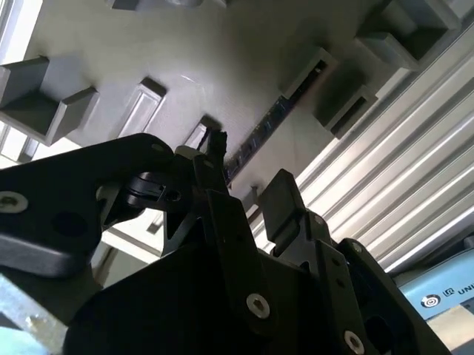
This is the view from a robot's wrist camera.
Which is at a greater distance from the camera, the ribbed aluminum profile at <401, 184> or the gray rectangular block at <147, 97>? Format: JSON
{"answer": "ribbed aluminum profile"}
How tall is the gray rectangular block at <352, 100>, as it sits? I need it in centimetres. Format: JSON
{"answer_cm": 2.2}
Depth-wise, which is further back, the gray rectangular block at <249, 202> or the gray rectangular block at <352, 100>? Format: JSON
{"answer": "gray rectangular block at <249, 202>"}
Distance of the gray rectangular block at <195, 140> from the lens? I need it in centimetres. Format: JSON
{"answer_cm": 21.4}
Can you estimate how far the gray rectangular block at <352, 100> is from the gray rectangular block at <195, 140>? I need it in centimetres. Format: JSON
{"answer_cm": 11.0}
